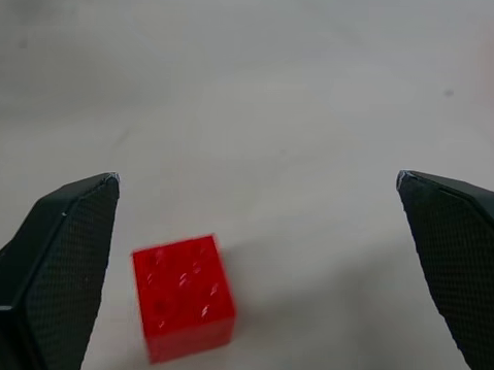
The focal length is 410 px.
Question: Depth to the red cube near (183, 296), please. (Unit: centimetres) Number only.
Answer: 12.7

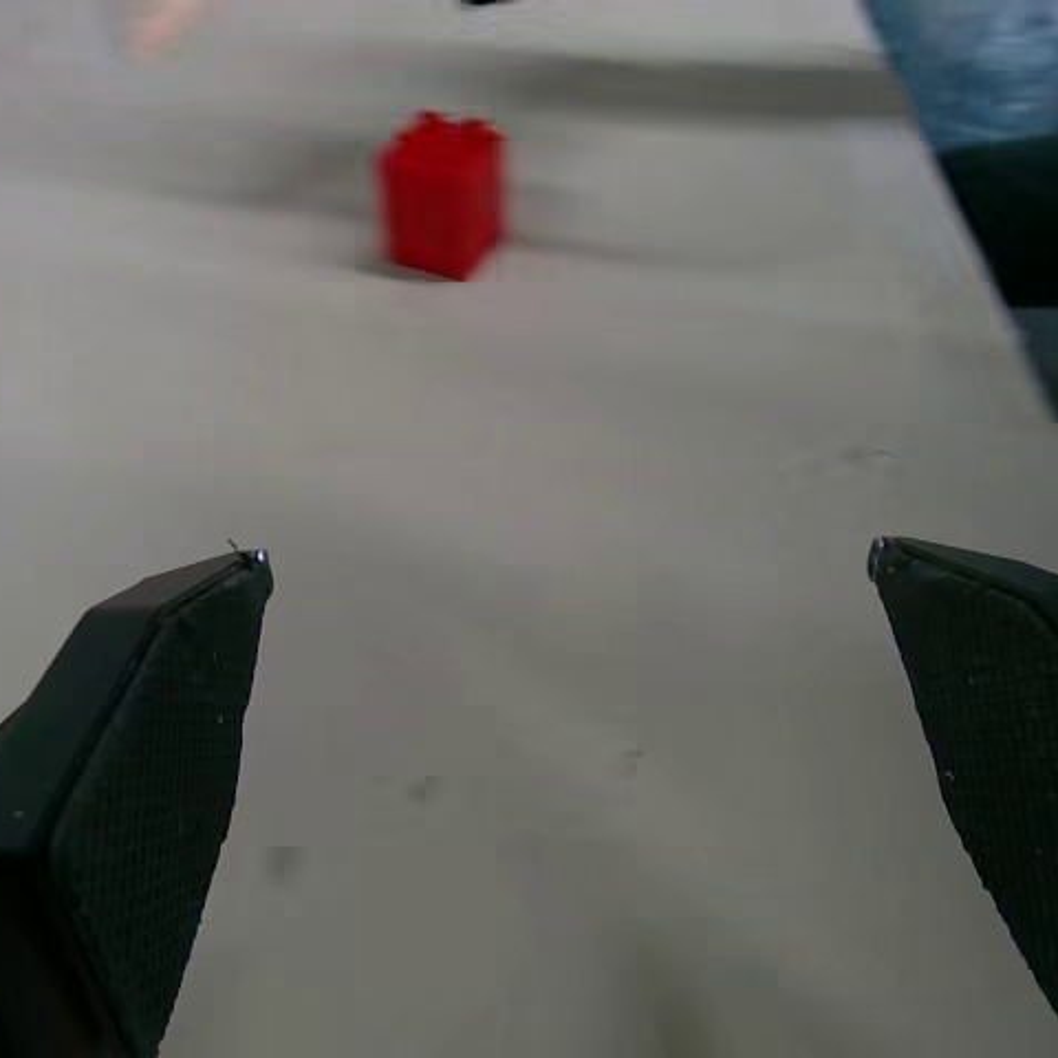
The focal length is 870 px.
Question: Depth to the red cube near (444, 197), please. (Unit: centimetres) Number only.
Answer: 26.6

